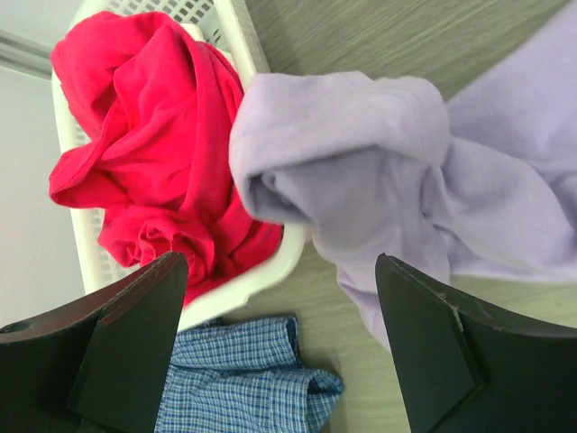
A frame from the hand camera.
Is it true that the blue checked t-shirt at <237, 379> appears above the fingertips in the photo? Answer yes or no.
No.
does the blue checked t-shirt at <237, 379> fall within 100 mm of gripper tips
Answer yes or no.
No.
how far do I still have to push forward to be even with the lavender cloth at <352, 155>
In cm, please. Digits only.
5.6
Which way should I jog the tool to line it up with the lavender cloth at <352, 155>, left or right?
right
